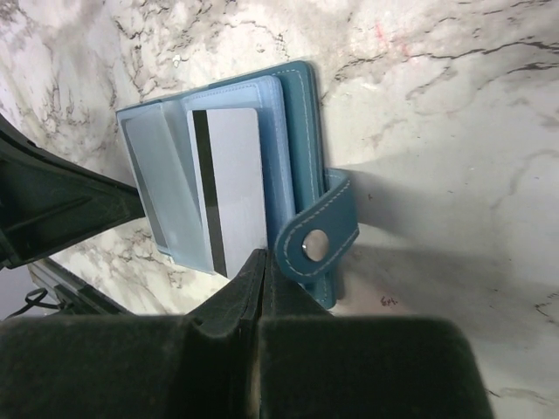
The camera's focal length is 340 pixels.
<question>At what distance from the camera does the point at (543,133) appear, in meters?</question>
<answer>approximately 0.089 m</answer>
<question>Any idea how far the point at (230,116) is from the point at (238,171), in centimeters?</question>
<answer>approximately 2.3 cm</answer>
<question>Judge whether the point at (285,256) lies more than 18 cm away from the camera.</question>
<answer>no</answer>
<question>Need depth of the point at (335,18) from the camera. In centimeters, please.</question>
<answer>approximately 11.6 cm</answer>
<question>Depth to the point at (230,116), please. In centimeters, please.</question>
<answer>approximately 14.1 cm</answer>
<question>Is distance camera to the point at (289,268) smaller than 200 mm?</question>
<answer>yes</answer>
